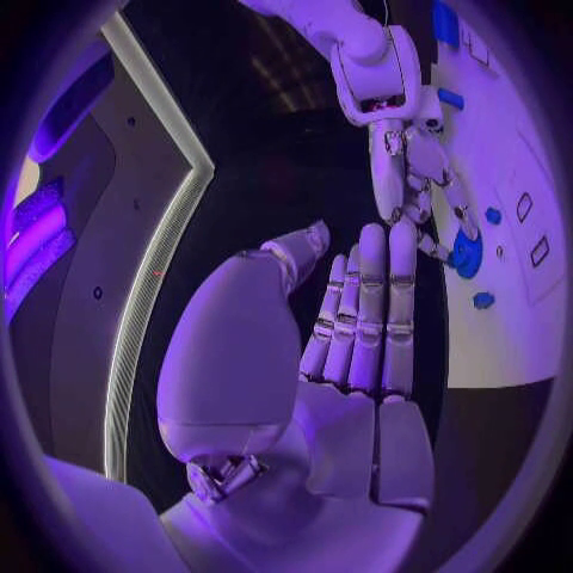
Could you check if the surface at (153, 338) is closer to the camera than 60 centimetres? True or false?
false
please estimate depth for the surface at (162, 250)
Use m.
1.14 metres
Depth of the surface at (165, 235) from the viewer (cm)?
116 centimetres
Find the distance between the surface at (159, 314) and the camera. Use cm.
101 centimetres
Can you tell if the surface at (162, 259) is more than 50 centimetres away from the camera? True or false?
true
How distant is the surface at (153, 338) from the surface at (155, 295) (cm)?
29 centimetres
